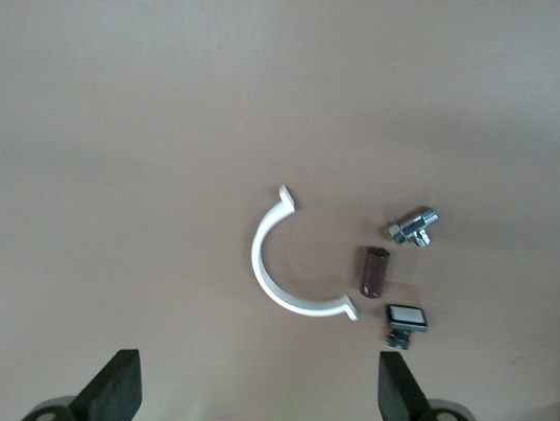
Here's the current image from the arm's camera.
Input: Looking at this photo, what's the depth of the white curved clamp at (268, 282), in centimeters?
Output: Roughly 53.7 cm.
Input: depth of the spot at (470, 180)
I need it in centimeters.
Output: 48.2 cm, roughly.
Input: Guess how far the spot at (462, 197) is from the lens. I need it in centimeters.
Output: The camera is 49.0 cm from the spot at (462, 197).
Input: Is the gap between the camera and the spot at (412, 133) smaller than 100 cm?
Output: yep
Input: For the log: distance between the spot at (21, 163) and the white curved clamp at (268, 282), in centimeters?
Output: Close to 35.9 cm.
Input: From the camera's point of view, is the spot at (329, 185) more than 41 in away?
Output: nope
